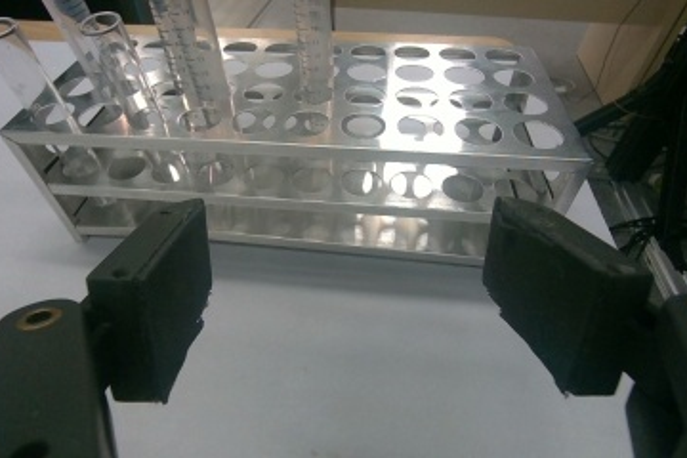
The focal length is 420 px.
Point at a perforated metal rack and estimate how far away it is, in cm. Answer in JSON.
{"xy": [382, 170], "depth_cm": 18.0}
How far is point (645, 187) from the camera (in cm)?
124.6
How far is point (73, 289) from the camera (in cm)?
20.9
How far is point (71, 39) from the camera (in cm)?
19.9
